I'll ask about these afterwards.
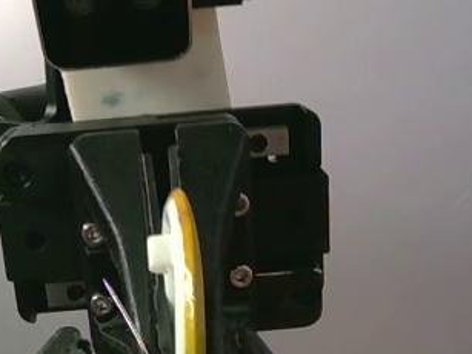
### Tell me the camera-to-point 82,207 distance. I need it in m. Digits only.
0.160

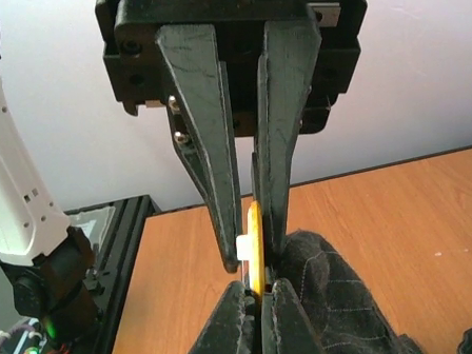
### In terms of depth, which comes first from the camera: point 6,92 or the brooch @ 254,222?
brooch @ 254,222

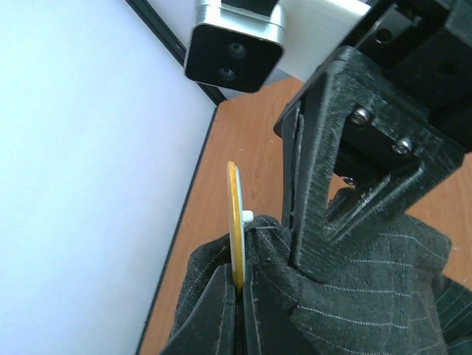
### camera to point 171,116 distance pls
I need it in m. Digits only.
0.749

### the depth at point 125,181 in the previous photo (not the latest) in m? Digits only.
0.800

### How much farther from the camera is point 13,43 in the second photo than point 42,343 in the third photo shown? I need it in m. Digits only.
0.217

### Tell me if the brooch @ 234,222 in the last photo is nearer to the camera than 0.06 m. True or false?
False.

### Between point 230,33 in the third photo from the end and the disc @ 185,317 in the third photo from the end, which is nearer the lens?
disc @ 185,317 in the third photo from the end

